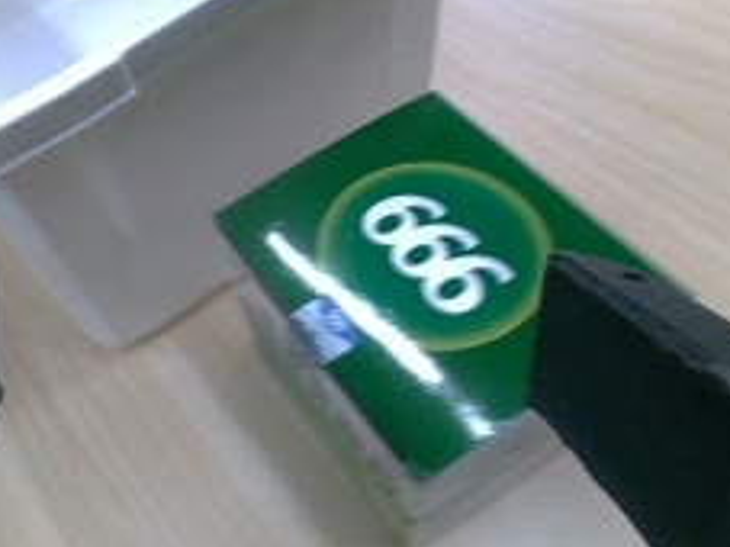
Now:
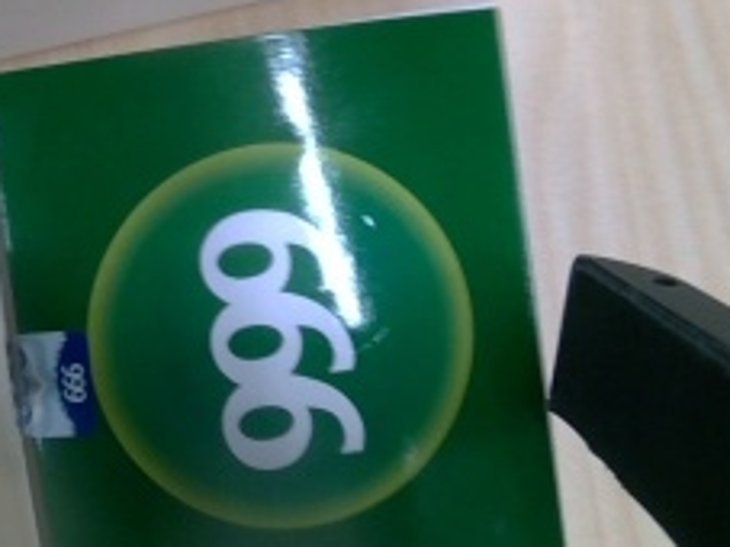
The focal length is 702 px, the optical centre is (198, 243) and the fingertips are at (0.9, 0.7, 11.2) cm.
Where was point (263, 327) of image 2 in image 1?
[419, 247]
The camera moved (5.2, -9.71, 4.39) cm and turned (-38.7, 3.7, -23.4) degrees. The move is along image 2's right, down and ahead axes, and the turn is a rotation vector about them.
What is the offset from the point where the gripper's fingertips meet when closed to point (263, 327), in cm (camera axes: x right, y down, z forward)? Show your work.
Same point in image 1: (419, 247)
Lens distortion: small
Without the rotation = (419, 247) rotated by (38.7, -3.7, 23.4) degrees = (497, -178)
Parallax in y = -178 - 327 = -505 px
Pixels from centre = -178 - 243 = -421 px
Depth = (focal length · move down - pixels from centre · move ahead) / parallax = (702 · (-9.71) - (-421) · 4.39) / (-505) = (-6816.42 - (-1848.19)) / (-505) = -4968.23 / (-505) = 9.8 cm
Right of the camera = (x - centre x) · depth / focal length = (263 - 198) · 9.8 / 702 = 0.9 cm
Down from the camera = (y - centre y) · depth / focal length = (327 - 243) · 9.8 / 702 = 1.2 cm
From the fingertips = (right, down, depth) - fingertips = (0.9, 1.2, 9.8) - (0.9, 0.7, 11.2) = (0.0, 0.5, -1.4) cm
Is that point where the fingertips would close? yes
